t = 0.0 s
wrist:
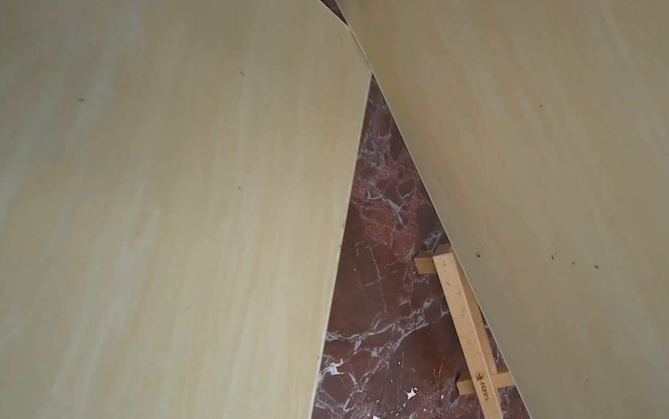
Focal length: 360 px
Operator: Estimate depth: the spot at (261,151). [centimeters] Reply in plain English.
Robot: Maybe 26.2 cm.
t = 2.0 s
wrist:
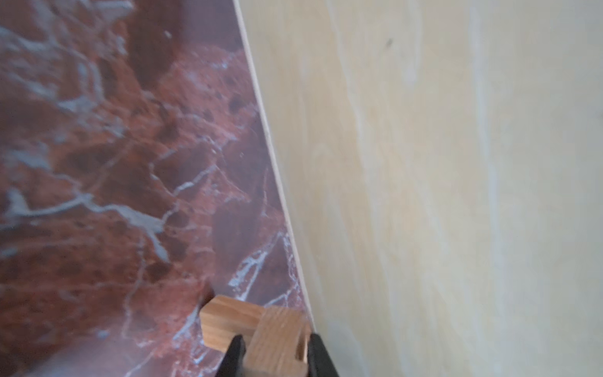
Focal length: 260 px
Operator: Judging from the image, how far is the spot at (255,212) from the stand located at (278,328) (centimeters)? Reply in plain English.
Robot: roughly 6.8 cm
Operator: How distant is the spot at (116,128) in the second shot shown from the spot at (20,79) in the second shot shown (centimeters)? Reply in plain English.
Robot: Close to 2.5 cm.
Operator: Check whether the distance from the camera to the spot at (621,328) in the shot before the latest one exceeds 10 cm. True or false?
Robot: true
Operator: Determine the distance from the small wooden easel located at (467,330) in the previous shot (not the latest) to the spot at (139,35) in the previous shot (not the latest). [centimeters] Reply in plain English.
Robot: Around 33.3 cm, point to point.
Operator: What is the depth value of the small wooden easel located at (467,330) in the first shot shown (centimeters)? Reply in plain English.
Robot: I'd estimate 34.1 cm.
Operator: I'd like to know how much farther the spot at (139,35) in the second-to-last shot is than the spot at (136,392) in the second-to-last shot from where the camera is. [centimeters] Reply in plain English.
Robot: By about 4.8 cm.
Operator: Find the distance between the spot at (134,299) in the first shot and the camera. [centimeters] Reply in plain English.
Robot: It's 19.8 cm away.
